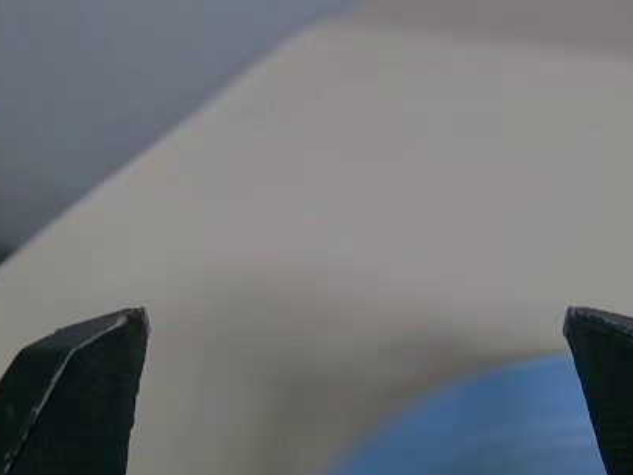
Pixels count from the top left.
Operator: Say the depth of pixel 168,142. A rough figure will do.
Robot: 34 cm
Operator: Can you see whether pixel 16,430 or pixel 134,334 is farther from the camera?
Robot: pixel 134,334
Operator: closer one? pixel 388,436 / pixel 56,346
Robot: pixel 56,346
